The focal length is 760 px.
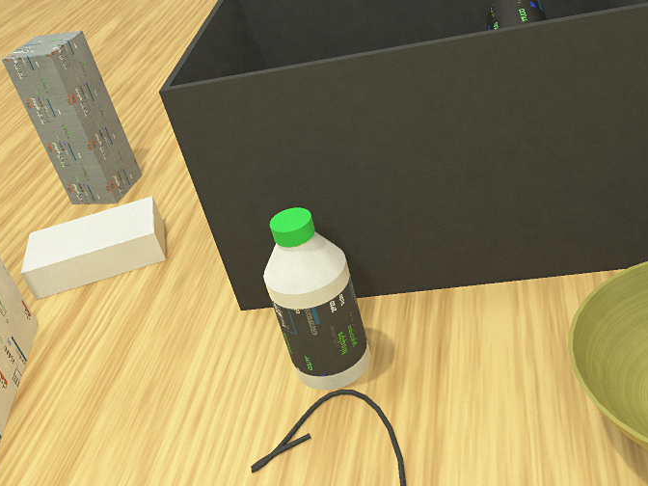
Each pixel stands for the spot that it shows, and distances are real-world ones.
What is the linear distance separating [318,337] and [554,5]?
43.2 centimetres

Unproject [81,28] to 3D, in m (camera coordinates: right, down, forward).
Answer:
(-0.513, -0.453, 1.618)

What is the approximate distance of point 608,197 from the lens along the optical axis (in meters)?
0.591

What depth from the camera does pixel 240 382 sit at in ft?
2.041

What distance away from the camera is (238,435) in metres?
0.575

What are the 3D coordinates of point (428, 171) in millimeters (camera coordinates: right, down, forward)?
(81, -56, 594)

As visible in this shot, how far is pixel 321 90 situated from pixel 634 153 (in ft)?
0.780

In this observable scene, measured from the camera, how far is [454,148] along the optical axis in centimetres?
58.0

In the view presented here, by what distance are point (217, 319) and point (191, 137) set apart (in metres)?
0.182

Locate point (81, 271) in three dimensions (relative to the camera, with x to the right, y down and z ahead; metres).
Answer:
(-0.248, 0.029, 0.784)

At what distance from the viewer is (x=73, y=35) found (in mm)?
859

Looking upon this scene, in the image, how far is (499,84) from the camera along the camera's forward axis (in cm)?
54.6

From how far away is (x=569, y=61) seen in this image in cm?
53.1

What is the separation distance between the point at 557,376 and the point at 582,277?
0.377 ft

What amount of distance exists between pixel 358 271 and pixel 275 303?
0.395 feet

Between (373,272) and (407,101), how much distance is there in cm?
16.2

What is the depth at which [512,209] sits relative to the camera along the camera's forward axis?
60.6 cm

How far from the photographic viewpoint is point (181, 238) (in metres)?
0.827
